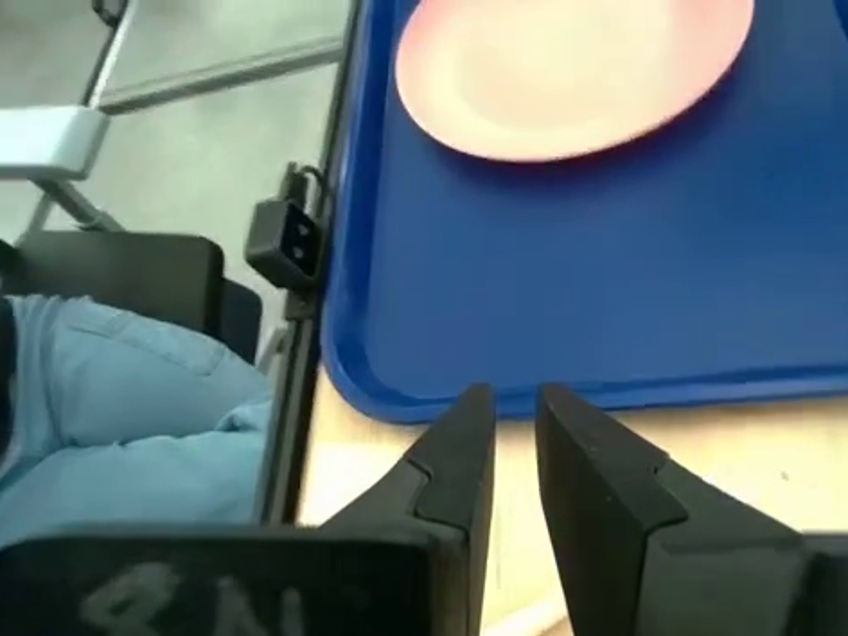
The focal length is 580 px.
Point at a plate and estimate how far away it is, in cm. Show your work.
Pixel: (539, 79)
Endpoints: (396, 80), (717, 80)
Apparent span = 717 - 396 = 321 px
True span ≈ 23.4 cm
Distance from the camera = focal length · true span / apparent span = 580 · 23.4 / 321 = 42.3 cm
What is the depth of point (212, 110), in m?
2.150
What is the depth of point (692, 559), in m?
0.053
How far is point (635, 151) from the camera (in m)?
0.381
